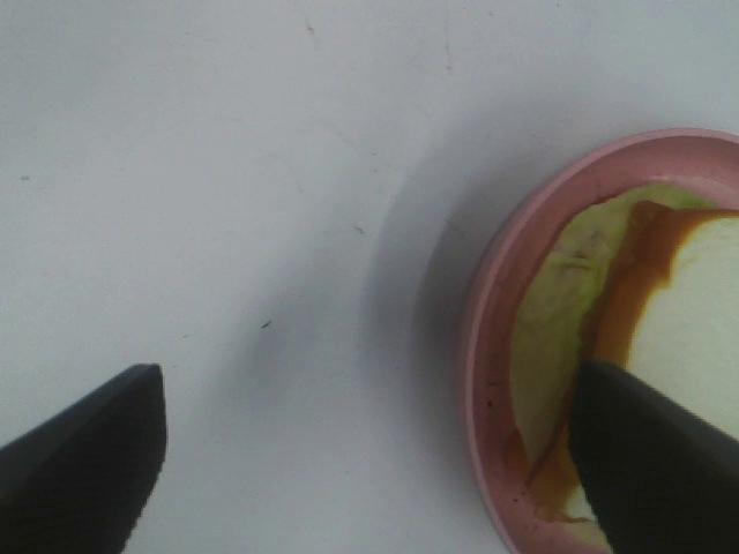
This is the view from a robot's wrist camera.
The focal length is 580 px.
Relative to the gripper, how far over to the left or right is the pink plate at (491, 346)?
54 mm right, approximately.
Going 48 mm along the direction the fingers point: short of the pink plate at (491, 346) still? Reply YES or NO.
YES
